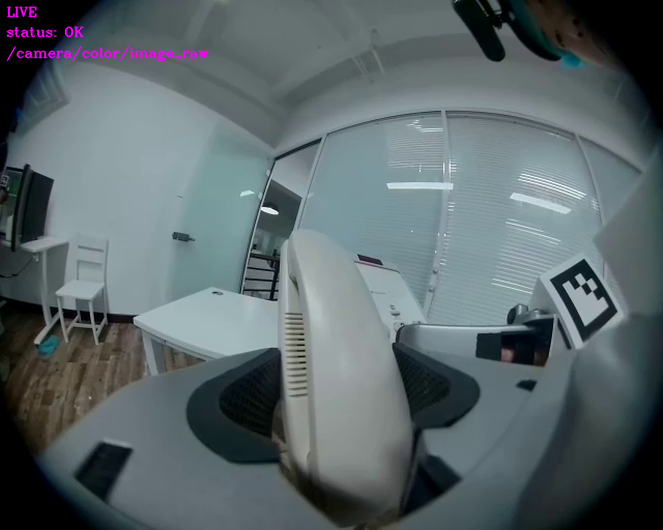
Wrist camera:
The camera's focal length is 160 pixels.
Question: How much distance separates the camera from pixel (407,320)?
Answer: About 126 mm

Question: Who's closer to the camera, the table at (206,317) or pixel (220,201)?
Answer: The table at (206,317)

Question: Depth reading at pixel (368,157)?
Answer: About 974 mm

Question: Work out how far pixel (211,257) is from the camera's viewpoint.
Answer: About 1424 mm

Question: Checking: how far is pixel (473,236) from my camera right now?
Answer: About 597 mm

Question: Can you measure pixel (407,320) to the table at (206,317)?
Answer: About 668 mm

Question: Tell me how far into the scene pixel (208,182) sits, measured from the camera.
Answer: About 1229 mm

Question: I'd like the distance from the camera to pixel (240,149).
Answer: About 1381 mm

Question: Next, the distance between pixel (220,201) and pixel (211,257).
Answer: About 606 mm

